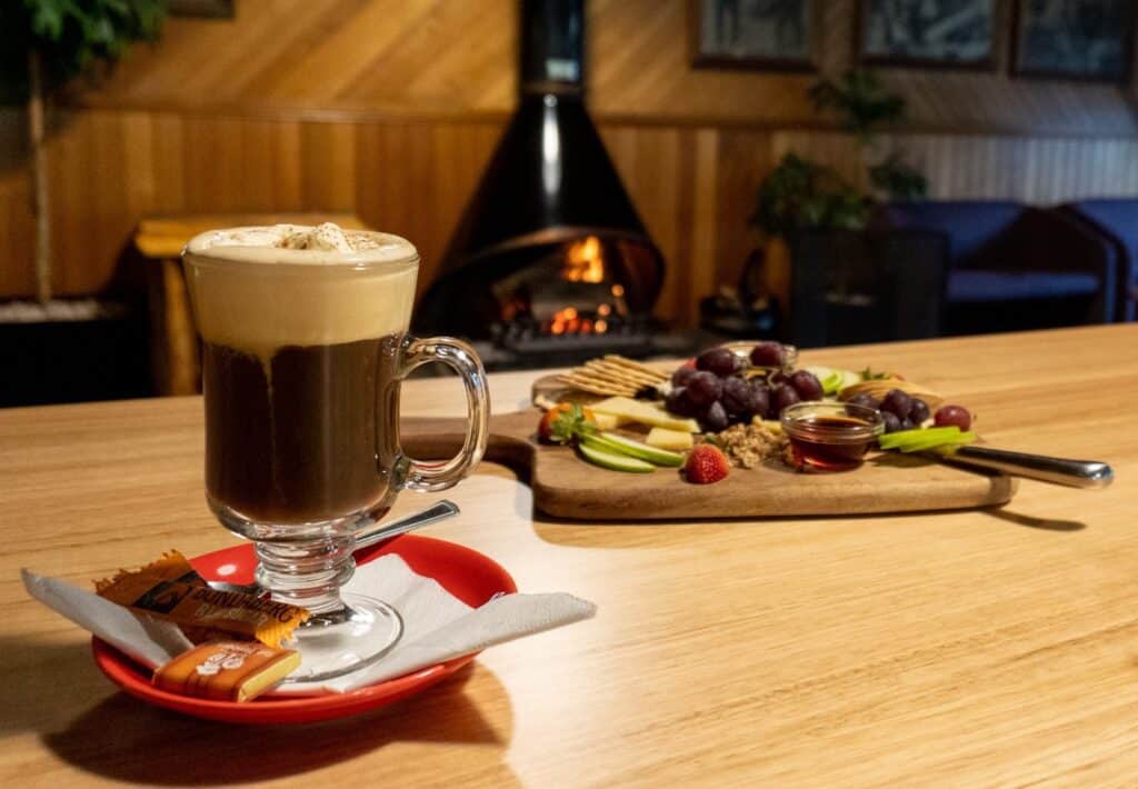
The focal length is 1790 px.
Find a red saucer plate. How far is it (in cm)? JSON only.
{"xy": [310, 708], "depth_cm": 55.9}
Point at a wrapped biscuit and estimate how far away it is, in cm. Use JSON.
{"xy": [199, 601], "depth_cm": 60.4}
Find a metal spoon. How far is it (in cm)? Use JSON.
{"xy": [368, 538], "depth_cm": 69.3}
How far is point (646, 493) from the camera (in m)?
0.784
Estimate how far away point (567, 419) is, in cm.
86.8
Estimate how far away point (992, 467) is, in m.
0.812
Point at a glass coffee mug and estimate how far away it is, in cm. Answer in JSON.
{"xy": [316, 413], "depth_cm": 63.4}
